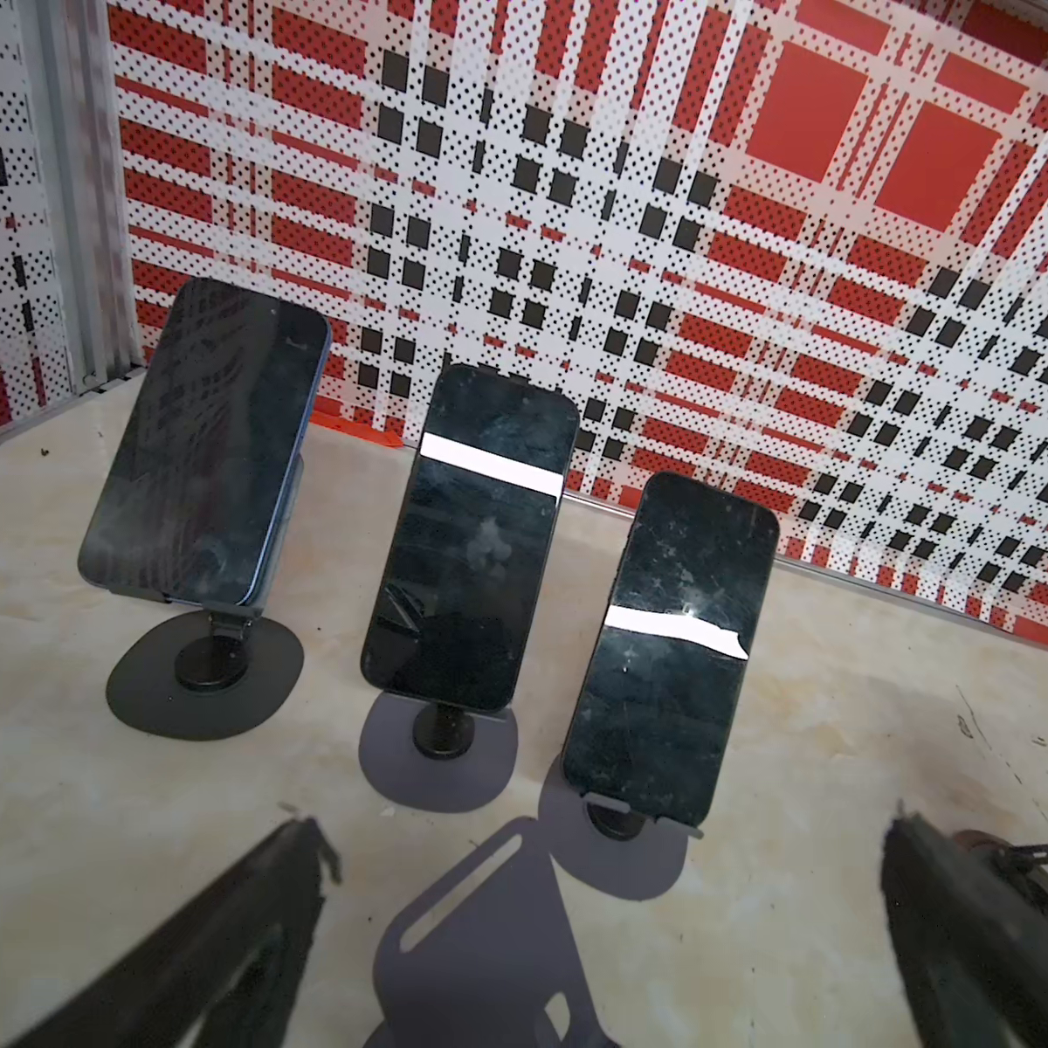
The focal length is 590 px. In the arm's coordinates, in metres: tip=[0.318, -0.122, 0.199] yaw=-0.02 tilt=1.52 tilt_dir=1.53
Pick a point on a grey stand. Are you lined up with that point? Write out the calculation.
Grey stand: at (435, 783)
Where the gripper would land, going straight down: below the image
Error right in the image ~ -0.025 m
Error up in the image ~ 0.144 m
Image right, in the arm's axes = (cos(yaw), sin(yaw)) = (cos(-0.02), sin(-0.02)) = (1.000, -0.020)
Image up, in the arm's axes = (-sin(yaw), cos(yaw)) = (0.020, 1.000)
Move = error right * image right + error up * image up = -0.025 * (1.000, -0.020) + 0.144 * (0.020, 1.000) = (-0.022, 0.144) m
Goal = tip + move = (0.318, -0.122) + (-0.022, 0.144) = (0.296, 0.022) m
Length of the move = sqrt((-0.022)**2 + 0.144**2) = 0.146 m
Lined up (within 0.02 m)? 0.146 >= 0.02, so no
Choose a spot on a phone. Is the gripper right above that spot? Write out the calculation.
Phone: at (487, 478)
Where the gripper would land, going straight down: below the image
Error right in the image ~ -0.037 m
Error up in the image ~ 0.197 m
Image right, in the arm's axes = (cos(yaw), sin(yaw)) = (cos(-0.02), sin(-0.02)) = (1.000, -0.020)
Image up, in the arm's axes = (-sin(yaw), cos(yaw)) = (0.020, 1.000)
Move = error right * image right + error up * image up = -0.037 * (1.000, -0.020) + 0.197 * (0.020, 1.000) = (-0.033, 0.198) m
Goal = tip + move = (0.318, -0.122) + (-0.033, 0.198) = (0.285, 0.076) m
Length of the move = sqrt((-0.033)**2 + 0.198**2) = 0.201 m
Lined up (within 0.02 m)? 0.201 >= 0.02, so no
